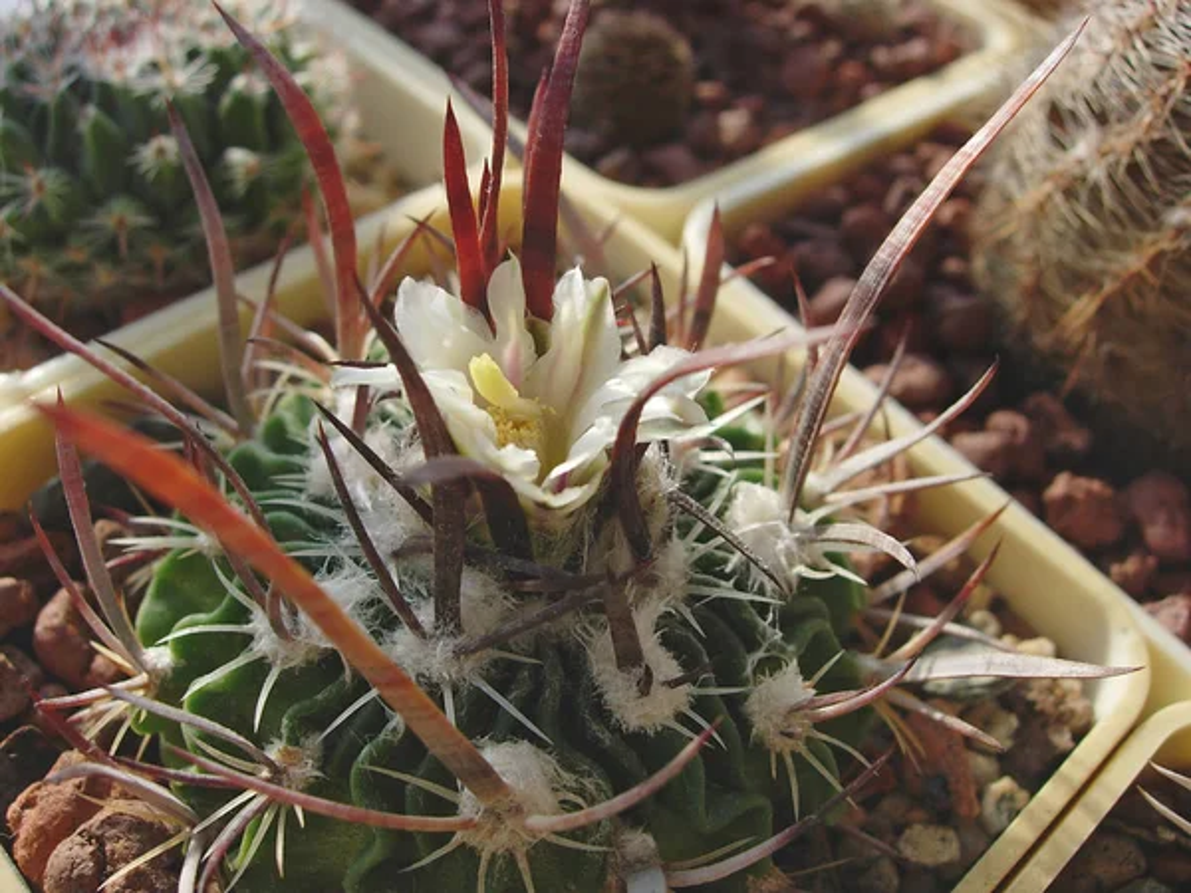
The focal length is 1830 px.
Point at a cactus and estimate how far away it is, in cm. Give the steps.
Position in the image: (634, 78)
Edges: (632, 145), (636, 12)
Span in pixels = sqrt((636 - 632)^2 + (145 - 12)^2) = 133 px
Actual span ≈ 1.7 cm
Distance = focal length * actual span / span in pixels = 1830 * 1.7 / 133 = 23.4 cm
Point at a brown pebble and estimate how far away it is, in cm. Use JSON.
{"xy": [70, 645], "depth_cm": 16.0}
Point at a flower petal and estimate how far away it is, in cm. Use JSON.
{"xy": [576, 346], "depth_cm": 12.5}
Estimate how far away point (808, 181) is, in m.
0.22
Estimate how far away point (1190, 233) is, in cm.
17.0
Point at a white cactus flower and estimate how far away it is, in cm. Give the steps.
Position in the image: (538, 382)
Edges: (399, 326), (689, 429)
Span in pixels = sqrt((689 - 399)^2 + (429 - 326)^2) = 308 px
Actual span ≈ 2.1 cm
Distance = focal length * actual span / span in pixels = 1830 * 2.1 / 308 = 12.5 cm
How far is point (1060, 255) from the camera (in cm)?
18.6
